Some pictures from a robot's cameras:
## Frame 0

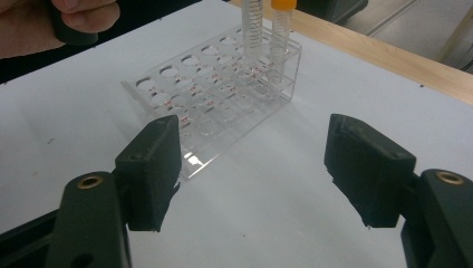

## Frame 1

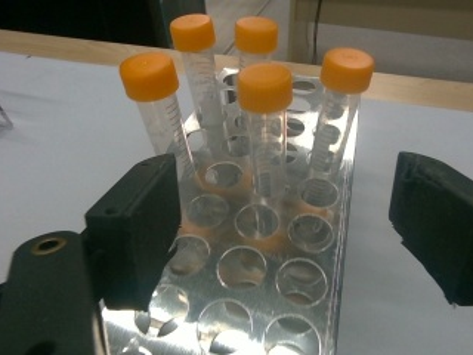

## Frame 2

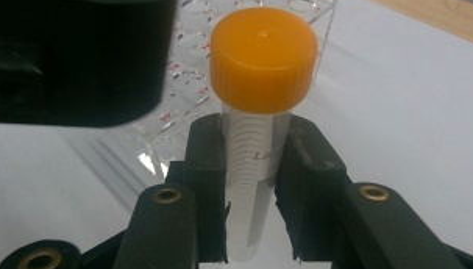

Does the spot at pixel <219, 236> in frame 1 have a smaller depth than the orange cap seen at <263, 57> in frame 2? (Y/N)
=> N
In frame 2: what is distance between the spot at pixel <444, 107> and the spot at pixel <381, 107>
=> 4.7 cm
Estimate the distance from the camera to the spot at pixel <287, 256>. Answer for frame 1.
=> 12.8 cm
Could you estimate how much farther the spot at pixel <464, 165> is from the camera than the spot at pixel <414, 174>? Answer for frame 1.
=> 17.8 cm
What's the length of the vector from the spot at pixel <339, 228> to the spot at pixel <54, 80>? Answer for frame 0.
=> 38.8 cm
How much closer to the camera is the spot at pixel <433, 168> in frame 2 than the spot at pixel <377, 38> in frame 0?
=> 141.8 cm
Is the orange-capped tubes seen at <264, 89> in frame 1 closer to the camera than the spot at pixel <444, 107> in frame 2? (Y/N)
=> Y
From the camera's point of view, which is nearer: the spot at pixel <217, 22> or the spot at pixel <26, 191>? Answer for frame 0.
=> the spot at pixel <26, 191>
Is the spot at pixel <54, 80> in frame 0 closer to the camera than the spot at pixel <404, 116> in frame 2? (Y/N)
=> N
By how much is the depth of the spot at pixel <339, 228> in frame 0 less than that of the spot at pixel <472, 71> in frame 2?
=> 8.9 cm
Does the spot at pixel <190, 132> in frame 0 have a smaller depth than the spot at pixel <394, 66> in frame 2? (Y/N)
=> Y
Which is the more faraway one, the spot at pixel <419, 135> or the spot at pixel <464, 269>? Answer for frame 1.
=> the spot at pixel <419, 135>
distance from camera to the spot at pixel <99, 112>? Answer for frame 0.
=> 28.9 cm
